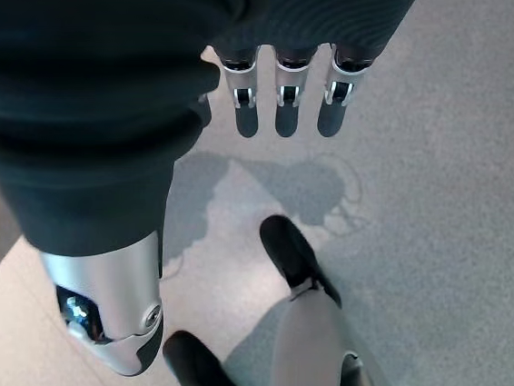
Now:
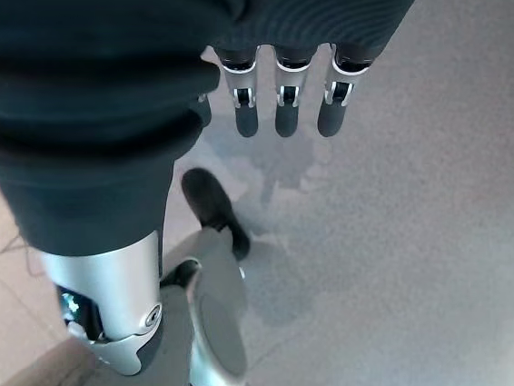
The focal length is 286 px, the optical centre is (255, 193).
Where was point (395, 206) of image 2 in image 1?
out of view
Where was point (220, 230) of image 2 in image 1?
[314, 287]
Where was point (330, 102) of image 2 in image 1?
on the gripper
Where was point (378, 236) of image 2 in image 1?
[500, 287]
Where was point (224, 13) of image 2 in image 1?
on the gripper
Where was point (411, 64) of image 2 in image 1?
[510, 90]
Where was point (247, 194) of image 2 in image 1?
[333, 243]
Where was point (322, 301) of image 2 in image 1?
[439, 371]
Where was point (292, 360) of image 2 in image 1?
out of view
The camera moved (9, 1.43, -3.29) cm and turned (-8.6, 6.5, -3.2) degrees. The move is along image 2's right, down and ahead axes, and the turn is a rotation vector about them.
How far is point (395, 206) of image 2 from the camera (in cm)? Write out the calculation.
Match in image 1: out of view, so can't triangulate
Estimated depth ~ 52.4 cm
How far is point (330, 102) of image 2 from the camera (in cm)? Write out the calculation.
Match in image 1: it moves with the camera, so can't triangulate
Estimated depth ~ 17.3 cm
